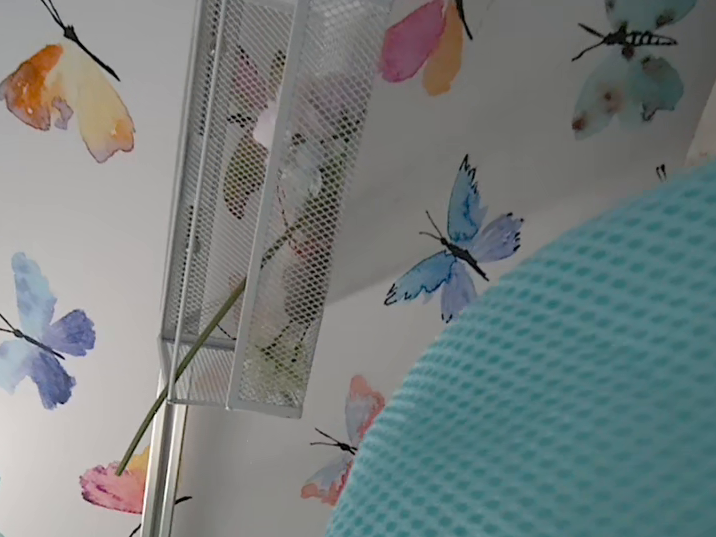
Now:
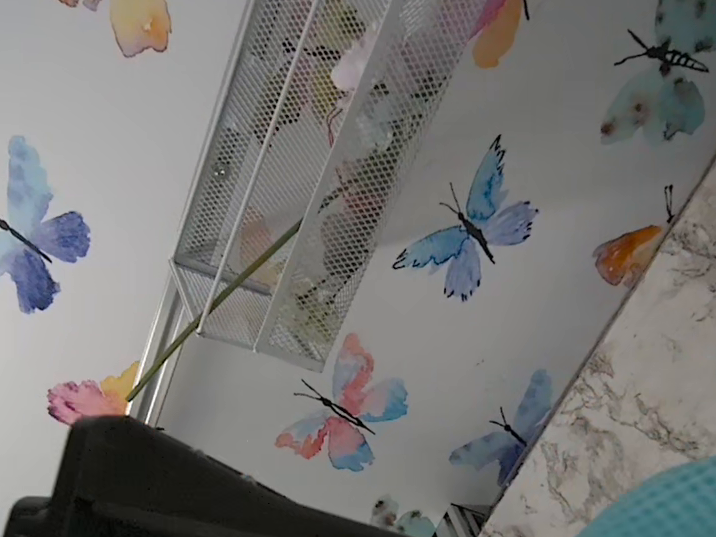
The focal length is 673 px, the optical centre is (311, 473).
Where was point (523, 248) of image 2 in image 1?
[514, 259]
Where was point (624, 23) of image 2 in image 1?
[574, 18]
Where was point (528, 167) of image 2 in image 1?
[501, 179]
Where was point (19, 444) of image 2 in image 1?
[60, 532]
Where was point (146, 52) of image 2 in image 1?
[116, 155]
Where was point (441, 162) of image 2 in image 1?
[413, 193]
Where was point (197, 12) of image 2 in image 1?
[154, 109]
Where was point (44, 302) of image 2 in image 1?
[64, 396]
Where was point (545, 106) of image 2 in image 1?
[508, 117]
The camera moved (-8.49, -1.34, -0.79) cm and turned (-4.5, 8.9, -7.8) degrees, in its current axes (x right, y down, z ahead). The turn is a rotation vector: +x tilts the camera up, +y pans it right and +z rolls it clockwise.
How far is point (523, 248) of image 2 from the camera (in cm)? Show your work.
Same point in image 1: (514, 259)
Lens distortion: small, but non-square pixels can throw off triangulation
Estimated depth ≈ 66.3 cm
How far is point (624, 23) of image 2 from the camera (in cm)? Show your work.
Same point in image 1: (574, 18)
Lens distortion: small, but non-square pixels can throw off triangulation
Estimated depth ≈ 57.1 cm
